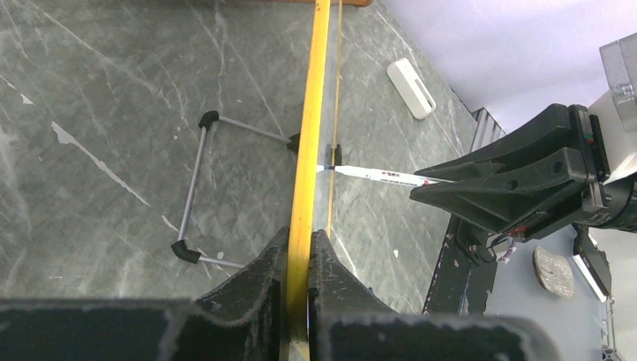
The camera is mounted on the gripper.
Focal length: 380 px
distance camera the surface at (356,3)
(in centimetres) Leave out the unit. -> 64.2
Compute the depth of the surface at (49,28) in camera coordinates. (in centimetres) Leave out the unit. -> 32.8
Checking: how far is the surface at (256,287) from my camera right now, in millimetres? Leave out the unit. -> 90
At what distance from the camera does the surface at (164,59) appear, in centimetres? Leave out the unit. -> 38.5
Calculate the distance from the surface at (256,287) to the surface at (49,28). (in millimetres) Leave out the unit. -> 358
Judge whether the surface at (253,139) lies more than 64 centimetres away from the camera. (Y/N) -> N.
